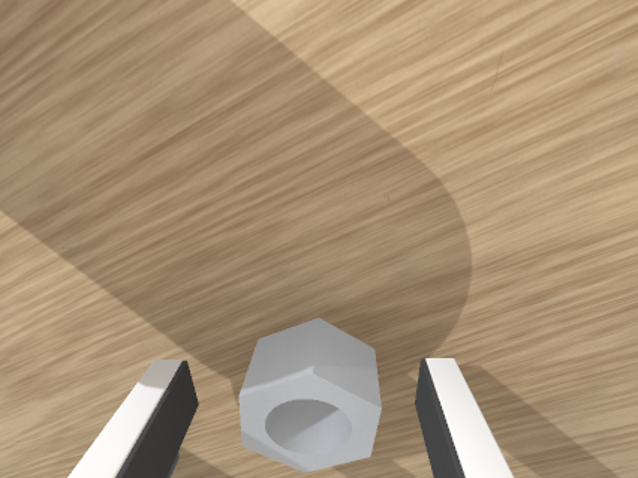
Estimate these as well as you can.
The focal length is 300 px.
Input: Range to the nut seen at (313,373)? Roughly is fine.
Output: 0.08m
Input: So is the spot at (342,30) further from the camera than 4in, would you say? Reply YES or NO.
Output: NO
